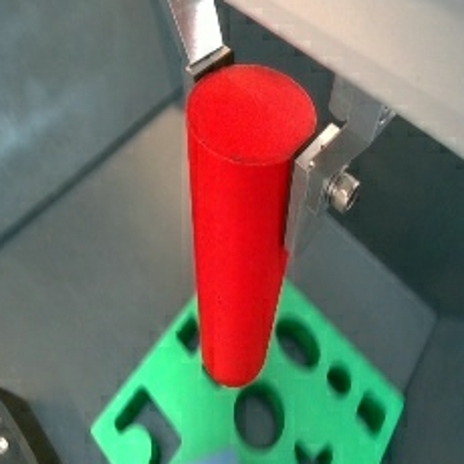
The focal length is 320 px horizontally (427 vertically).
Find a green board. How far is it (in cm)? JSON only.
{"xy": [331, 404], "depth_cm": 32.7}
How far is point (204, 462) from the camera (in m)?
0.211
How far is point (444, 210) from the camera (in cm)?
36.1
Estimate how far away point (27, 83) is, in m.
0.439
